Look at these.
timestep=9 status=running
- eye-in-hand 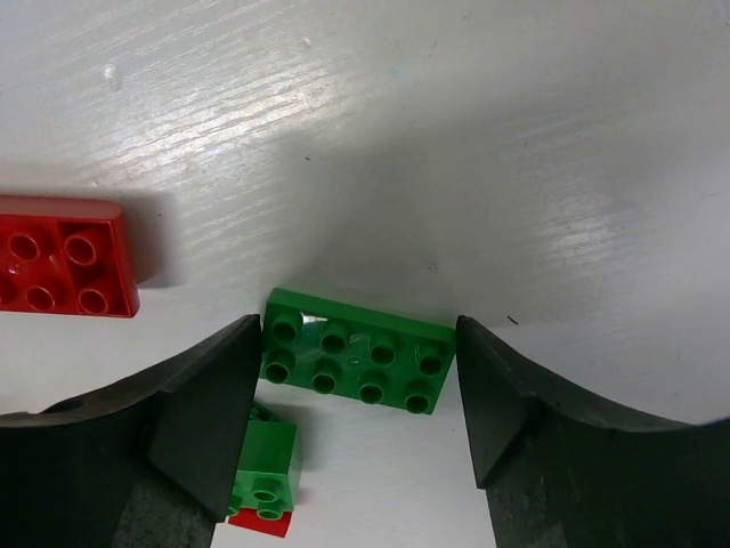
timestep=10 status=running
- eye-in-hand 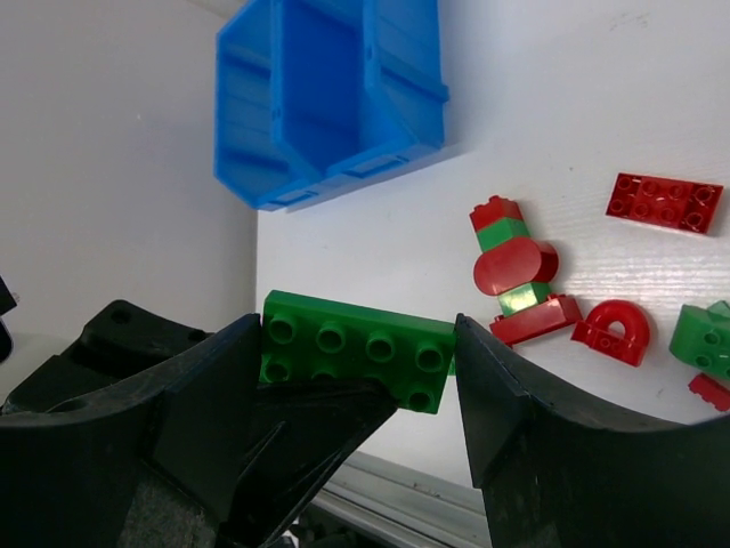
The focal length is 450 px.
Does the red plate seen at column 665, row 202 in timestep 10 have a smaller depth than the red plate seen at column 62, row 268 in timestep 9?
No
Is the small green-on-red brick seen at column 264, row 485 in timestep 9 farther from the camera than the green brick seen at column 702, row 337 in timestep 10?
No
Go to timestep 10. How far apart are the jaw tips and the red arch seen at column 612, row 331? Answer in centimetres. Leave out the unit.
25.3
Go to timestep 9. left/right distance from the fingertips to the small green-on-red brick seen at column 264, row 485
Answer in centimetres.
left by 3.1
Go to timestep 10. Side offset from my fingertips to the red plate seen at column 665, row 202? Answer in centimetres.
right by 19.9
